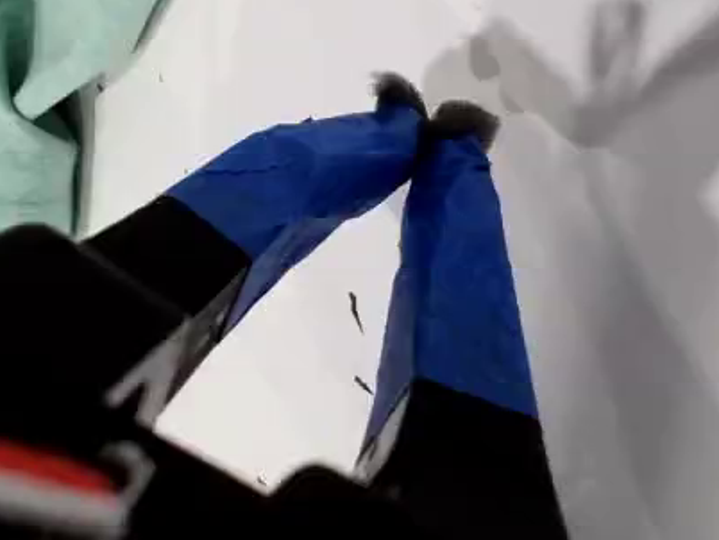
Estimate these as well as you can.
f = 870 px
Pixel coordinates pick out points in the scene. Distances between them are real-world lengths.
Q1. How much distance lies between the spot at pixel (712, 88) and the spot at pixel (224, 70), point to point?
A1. 14.4 centimeters

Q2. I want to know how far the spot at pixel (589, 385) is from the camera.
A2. 19.3 centimeters

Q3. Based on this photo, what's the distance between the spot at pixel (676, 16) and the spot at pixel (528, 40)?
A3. 3.3 centimeters

